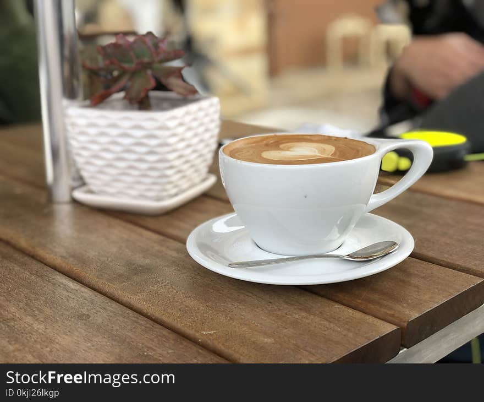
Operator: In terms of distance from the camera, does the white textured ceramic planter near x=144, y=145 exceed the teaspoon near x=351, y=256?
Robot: Yes
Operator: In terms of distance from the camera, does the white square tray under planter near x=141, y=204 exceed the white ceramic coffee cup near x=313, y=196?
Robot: Yes
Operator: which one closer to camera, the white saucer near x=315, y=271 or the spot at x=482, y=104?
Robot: white saucer near x=315, y=271
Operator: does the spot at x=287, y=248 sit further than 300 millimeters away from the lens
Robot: Yes
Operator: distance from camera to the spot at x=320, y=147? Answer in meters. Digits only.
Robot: 0.677
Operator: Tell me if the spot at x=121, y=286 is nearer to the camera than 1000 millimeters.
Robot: Yes
